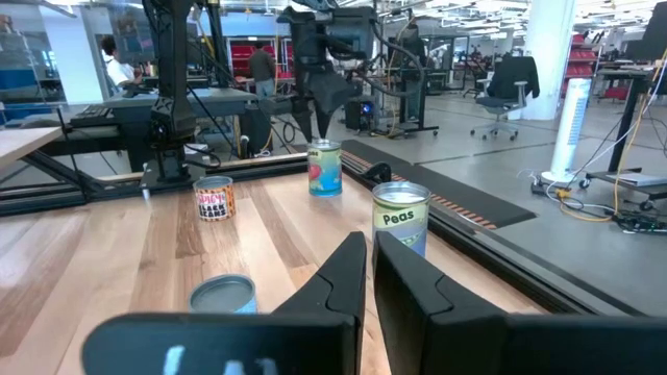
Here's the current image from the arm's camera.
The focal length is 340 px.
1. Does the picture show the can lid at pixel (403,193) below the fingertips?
No.
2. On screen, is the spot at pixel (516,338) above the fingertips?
No.
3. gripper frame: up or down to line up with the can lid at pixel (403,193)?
Down.
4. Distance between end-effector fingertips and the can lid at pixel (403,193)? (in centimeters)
About 29.5 cm.
